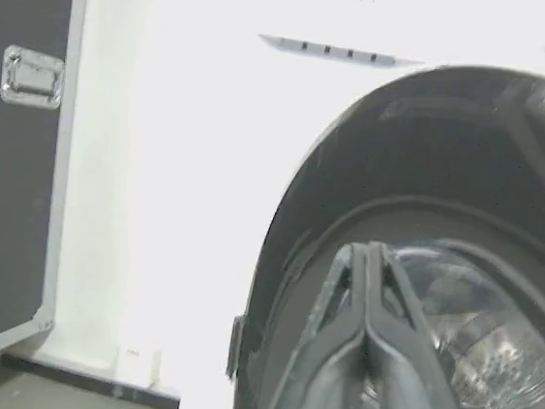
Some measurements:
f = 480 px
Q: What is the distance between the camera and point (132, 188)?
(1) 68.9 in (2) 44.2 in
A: (2) 44.2 in
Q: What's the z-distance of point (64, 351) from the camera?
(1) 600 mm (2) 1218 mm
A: (2) 1218 mm
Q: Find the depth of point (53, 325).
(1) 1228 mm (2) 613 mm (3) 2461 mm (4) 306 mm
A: (1) 1228 mm
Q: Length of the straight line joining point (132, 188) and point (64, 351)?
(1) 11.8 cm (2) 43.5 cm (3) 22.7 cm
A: (2) 43.5 cm
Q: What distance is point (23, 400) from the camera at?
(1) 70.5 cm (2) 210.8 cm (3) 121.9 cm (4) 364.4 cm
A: (3) 121.9 cm
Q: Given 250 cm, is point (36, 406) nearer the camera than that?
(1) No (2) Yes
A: (2) Yes
